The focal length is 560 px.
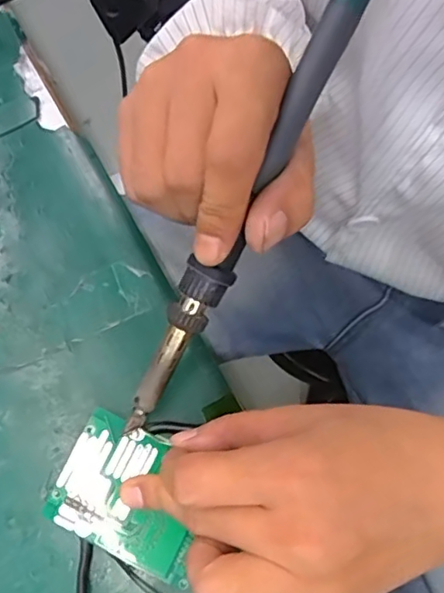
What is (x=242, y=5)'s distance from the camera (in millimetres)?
298

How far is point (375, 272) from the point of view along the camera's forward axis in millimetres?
410

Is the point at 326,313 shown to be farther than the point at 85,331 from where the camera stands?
Yes

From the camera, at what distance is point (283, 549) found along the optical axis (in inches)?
7.89

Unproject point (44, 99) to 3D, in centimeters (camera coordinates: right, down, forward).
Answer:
(-10.5, -11.3, 33.4)

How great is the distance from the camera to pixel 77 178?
1.041 ft

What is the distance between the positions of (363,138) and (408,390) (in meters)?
0.244

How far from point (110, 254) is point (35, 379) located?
0.080m

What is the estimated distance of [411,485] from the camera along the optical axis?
0.213 metres

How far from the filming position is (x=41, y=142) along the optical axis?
1.059 feet

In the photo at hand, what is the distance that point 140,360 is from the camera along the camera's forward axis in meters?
0.290

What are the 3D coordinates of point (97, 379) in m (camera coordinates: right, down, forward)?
(-0.066, 0.044, 0.285)

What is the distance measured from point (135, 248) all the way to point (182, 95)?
9.4cm

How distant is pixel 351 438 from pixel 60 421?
146 mm

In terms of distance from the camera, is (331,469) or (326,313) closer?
(331,469)

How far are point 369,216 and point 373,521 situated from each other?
208 millimetres

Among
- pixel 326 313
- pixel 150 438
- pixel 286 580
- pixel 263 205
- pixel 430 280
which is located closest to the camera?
pixel 286 580

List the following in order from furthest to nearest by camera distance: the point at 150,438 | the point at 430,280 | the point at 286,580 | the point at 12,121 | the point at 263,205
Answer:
the point at 430,280
the point at 12,121
the point at 150,438
the point at 263,205
the point at 286,580

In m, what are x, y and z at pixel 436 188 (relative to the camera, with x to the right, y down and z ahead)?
(0.112, -0.055, 0.327)

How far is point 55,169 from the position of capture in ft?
1.046

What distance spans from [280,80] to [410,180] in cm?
12.4

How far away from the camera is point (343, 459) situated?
0.207m

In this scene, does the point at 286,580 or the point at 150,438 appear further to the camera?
the point at 150,438
